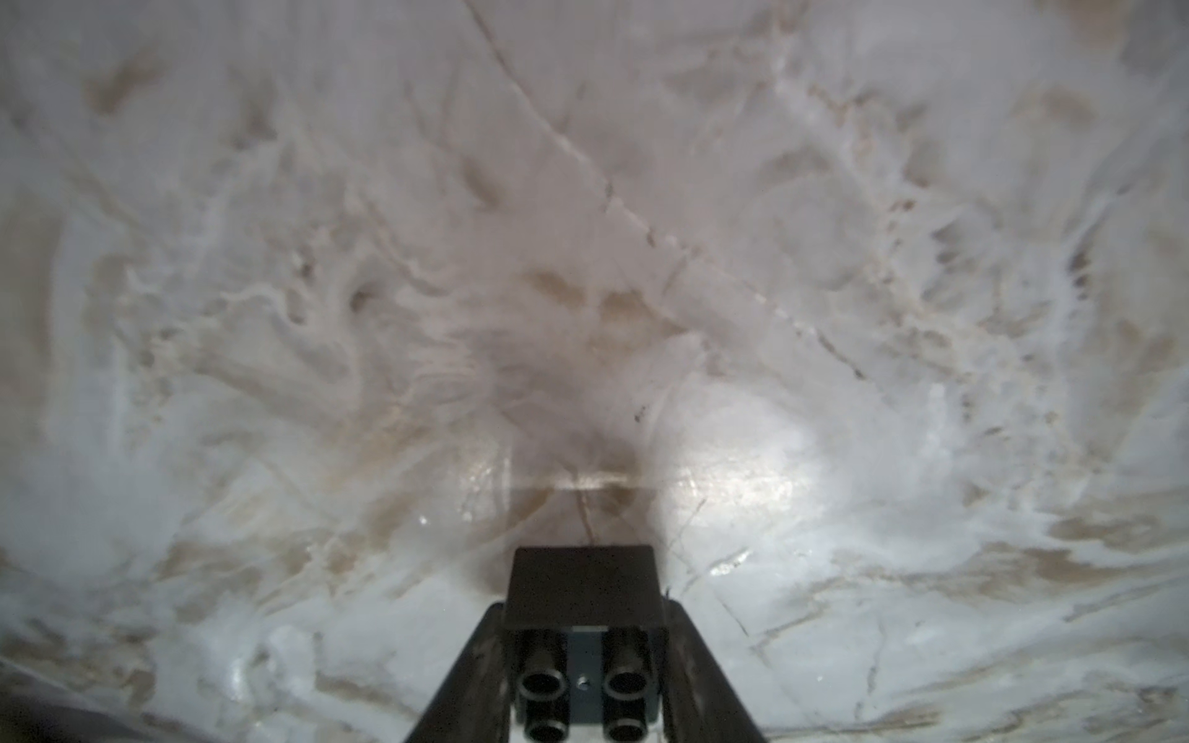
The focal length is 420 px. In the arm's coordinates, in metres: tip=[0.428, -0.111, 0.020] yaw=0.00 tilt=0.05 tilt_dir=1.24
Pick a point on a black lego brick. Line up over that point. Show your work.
Black lego brick: at (584, 582)
Where the gripper would land: (587, 623)
Gap right in the image ≈ -0.001 m
Gap up in the image ≈ 0.018 m
Image right, in the arm's axes = (cos(yaw), sin(yaw)) = (cos(0.00), sin(0.00)) = (1.000, 0.000)
Image up, in the arm's axes = (-sin(yaw), cos(yaw)) = (0.000, 1.000)
Move = gap right × image right + gap up × image up = -0.001 × (1.000, 0.000) + 0.018 × (0.000, 1.000) = (-0.001, 0.018) m
Target = tip + move = (0.428, -0.111) + (-0.001, 0.018) = (0.427, -0.093) m
Distance to move = √((-0.001)² + 0.018²) = 0.018 m
Already lined up (within 0.02 m)? 0.018 < 0.02, so yes
